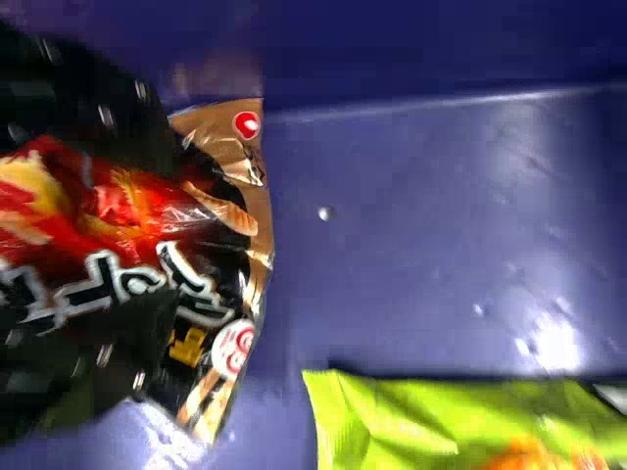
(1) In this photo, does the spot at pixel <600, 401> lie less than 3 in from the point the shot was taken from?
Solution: No.
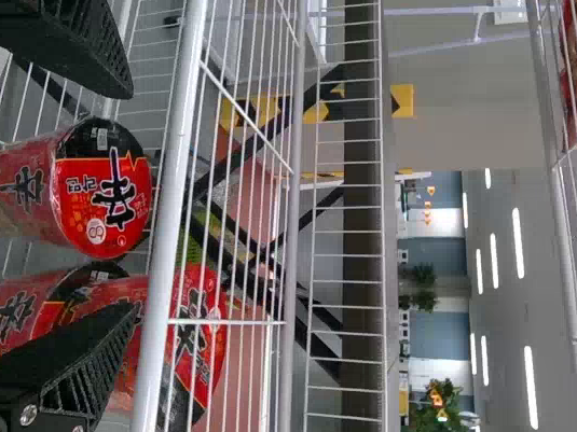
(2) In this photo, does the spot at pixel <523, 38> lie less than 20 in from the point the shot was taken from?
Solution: No.
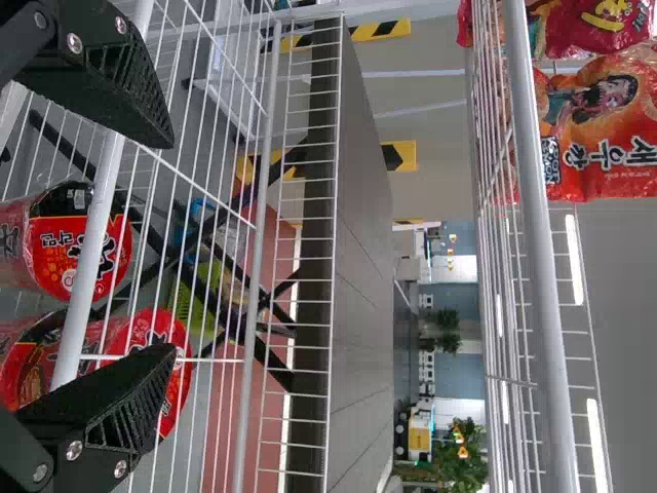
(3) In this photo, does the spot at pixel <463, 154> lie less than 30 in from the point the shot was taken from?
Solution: No.
